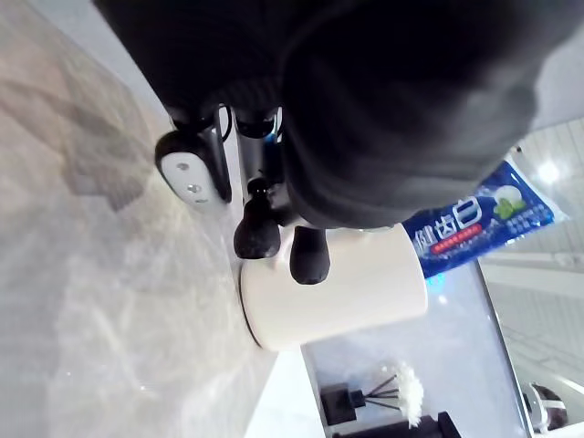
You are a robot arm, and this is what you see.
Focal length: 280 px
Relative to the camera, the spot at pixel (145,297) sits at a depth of 8.7 cm.
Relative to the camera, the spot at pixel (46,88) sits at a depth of 8.1 cm.
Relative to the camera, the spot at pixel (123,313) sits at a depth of 7.7 cm.
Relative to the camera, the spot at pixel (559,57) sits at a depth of 45.1 cm.
